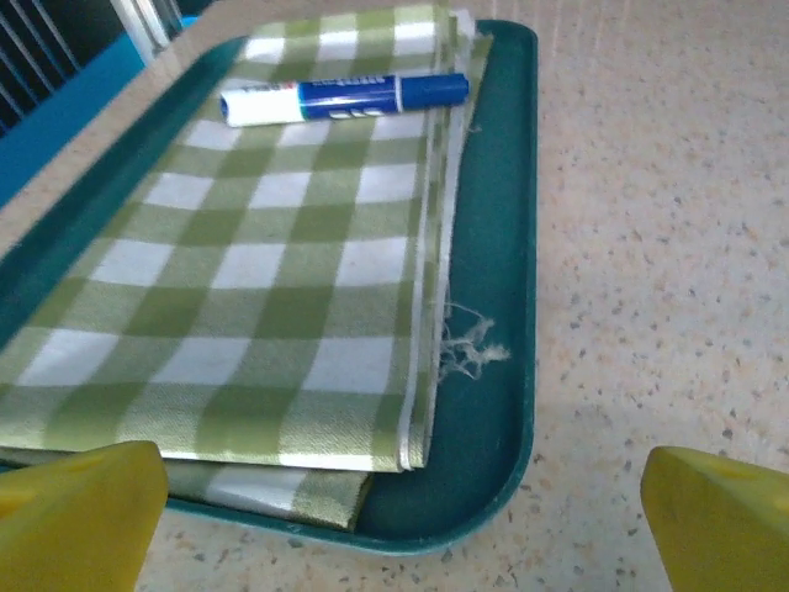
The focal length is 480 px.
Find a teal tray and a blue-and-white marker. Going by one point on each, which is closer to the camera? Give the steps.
Teal tray: at (499, 247), depth ≈ 18.4 cm
Blue-and-white marker: at (351, 98), depth ≈ 24.5 cm
Depths: 18.4 < 24.5
Answer: teal tray
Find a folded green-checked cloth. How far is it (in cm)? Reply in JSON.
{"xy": [273, 284], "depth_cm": 18.2}
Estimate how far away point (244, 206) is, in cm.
21.7
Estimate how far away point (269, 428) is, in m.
0.132
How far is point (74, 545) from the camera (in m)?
0.070
